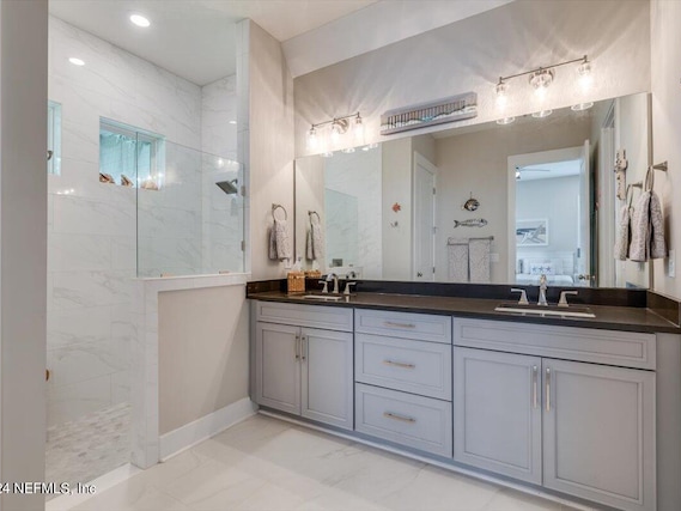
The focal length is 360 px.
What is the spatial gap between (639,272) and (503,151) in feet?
3.46

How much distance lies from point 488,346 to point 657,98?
1541 mm

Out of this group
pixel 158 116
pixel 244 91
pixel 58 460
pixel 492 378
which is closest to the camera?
pixel 492 378

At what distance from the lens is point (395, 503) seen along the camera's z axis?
1.78m

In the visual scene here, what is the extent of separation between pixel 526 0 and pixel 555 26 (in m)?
0.27

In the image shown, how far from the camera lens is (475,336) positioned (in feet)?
6.26

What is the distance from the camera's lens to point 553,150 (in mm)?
2246

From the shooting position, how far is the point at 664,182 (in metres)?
1.73

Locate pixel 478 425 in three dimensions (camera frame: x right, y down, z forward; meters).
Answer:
(0.73, 0.89, 1.90)

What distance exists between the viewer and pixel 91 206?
9.75 ft

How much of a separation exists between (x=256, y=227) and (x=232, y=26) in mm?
1647

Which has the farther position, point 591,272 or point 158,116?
point 158,116

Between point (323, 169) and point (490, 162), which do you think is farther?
point (323, 169)

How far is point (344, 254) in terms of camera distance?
307 cm

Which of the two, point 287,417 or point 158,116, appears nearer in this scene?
point 287,417

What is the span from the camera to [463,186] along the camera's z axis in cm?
252

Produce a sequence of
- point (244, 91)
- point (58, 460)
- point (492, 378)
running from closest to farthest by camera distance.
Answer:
point (492, 378) < point (58, 460) < point (244, 91)

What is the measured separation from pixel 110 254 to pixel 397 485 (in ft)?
9.22

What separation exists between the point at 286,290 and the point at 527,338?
6.52ft

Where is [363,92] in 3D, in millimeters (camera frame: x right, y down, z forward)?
(189, -1337, 2987)

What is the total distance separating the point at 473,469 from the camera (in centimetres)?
198

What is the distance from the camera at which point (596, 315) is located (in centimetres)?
176

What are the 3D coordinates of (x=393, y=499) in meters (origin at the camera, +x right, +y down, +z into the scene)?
(0.26, 1.21, 1.80)
